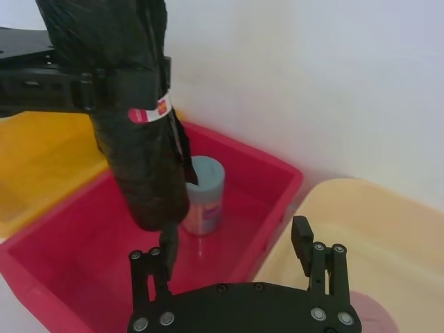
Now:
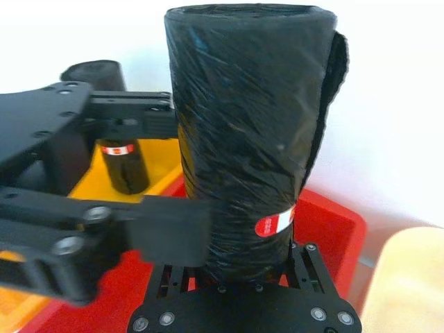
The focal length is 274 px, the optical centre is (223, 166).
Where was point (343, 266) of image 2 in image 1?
[278, 202]
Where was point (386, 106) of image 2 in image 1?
[314, 76]
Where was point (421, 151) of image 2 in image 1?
[340, 113]
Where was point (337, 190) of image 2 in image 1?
[283, 150]
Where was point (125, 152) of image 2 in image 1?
hidden
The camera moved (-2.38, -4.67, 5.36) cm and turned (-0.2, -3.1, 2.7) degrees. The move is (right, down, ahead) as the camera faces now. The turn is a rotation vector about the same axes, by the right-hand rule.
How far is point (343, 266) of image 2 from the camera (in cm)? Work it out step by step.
Same point in image 1: (278, 202)
Lens distortion: small
Without the rotation = (278, 202) rotated by (0.2, 3.1, -2.7) degrees = (295, 198)
Shift in y = 198 − 266 = -68 px
Pixels from centre = 198 − 166 = 32 px
Depth = (focal length × move down − pixels from centre × move ahead) ÷ shift = (274 × (-4.67) − 32 × 5.36) ÷ (-68) = (-1279.58 − 171.52) ÷ (-68) = -1451.1 ÷ (-68) = 21.3 cm
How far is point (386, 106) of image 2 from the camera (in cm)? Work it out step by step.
Same point in image 1: (314, 76)
Lens distortion: small
Without the rotation = (314, 76) rotated by (0.2, 3.1, -2.7) degrees = (326, 69)
Shift in x = 326 − 386 = -60 px
Pixels from centre = 326 − 223 = 103 px
Depth = (focal length × move right − pixels from centre × move ahead) ÷ shift = (274 × (-2.38) − 103 × 5.36) ÷ (-60) = (-652.12 − 552.08) ÷ (-60) = -1204.2 ÷ (-60) = 20.1 cm
